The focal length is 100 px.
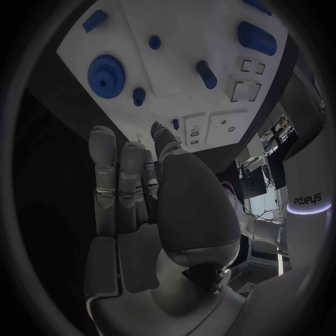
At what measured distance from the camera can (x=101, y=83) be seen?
9.9 centimetres

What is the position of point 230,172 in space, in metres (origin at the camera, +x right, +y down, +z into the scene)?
(1.089, 0.057, 1.377)

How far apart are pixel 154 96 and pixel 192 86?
7.1cm

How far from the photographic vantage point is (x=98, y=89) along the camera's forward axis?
0.105 meters

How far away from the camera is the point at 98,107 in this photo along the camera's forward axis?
149mm

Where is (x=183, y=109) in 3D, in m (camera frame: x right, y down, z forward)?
(0.036, -0.101, 0.187)

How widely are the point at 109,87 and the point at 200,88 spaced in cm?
14.7

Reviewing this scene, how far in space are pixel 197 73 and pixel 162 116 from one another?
105 mm

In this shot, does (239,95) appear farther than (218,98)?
No

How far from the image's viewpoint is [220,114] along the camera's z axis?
0.193 meters

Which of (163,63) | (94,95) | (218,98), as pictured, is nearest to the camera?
(163,63)

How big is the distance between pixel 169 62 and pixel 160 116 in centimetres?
10.4

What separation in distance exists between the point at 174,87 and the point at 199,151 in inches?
10.13

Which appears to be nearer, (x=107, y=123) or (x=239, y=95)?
(x=239, y=95)

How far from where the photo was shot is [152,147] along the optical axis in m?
0.294

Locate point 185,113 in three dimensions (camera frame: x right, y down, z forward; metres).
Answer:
(0.044, -0.098, 0.197)

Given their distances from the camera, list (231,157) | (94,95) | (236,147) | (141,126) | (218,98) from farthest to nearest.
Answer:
(231,157)
(236,147)
(141,126)
(218,98)
(94,95)

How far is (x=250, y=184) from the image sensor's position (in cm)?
121.4

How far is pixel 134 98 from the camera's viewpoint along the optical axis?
0.132m

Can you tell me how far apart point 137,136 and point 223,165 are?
0.515m

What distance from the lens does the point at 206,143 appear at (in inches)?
12.00

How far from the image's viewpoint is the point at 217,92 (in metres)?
0.150

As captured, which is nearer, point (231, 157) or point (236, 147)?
point (236, 147)
